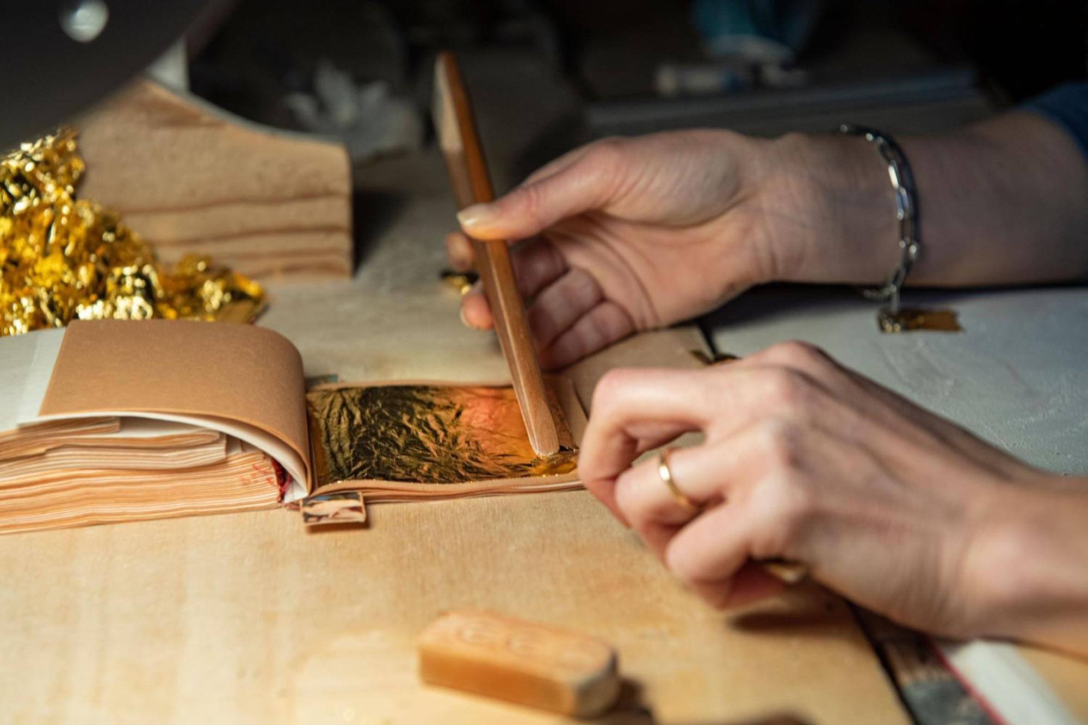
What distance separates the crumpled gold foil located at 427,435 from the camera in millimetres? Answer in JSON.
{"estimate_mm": 544}
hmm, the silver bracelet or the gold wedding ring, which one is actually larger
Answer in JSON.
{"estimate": "silver bracelet"}
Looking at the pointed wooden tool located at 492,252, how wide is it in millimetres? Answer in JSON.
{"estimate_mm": 13}
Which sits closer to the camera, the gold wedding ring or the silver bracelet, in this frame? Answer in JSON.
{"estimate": "gold wedding ring"}
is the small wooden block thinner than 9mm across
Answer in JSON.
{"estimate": false}
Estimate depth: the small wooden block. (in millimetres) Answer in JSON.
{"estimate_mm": 431}
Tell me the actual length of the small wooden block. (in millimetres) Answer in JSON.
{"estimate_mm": 55}
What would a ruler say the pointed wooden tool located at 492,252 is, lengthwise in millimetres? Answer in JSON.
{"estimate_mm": 152}
